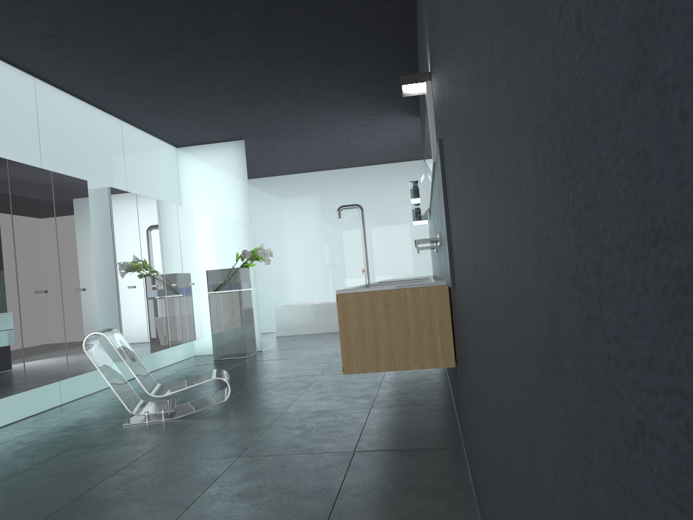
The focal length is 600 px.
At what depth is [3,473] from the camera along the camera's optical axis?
13.9 ft

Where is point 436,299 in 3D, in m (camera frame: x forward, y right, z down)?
(3.87, 0.58, 0.17)

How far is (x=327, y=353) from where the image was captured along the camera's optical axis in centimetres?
955

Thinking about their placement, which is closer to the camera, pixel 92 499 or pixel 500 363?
pixel 500 363

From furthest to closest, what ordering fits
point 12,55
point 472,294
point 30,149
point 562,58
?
point 30,149
point 12,55
point 472,294
point 562,58

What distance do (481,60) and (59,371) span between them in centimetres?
612

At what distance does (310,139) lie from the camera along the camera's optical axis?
36.7ft

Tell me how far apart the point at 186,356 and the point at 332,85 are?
529 centimetres

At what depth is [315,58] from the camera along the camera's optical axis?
23.3 feet

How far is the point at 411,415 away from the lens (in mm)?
4884

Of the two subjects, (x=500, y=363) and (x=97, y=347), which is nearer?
(x=500, y=363)

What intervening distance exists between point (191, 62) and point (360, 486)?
5.40m

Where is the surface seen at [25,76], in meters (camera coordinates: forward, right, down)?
(6.72, -3.60, -2.20)

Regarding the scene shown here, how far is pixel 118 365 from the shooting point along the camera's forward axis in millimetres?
8151

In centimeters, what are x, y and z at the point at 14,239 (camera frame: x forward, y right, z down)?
(571, -316, -32)

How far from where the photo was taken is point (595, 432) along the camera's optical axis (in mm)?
596

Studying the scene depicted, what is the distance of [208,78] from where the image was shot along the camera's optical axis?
749cm

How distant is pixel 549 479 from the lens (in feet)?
2.87

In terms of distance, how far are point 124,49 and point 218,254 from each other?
4.82m

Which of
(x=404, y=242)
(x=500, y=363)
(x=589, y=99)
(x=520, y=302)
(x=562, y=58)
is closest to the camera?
(x=589, y=99)

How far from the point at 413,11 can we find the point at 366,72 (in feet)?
5.69

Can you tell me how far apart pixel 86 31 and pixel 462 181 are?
525cm

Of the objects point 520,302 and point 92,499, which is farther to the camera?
point 92,499
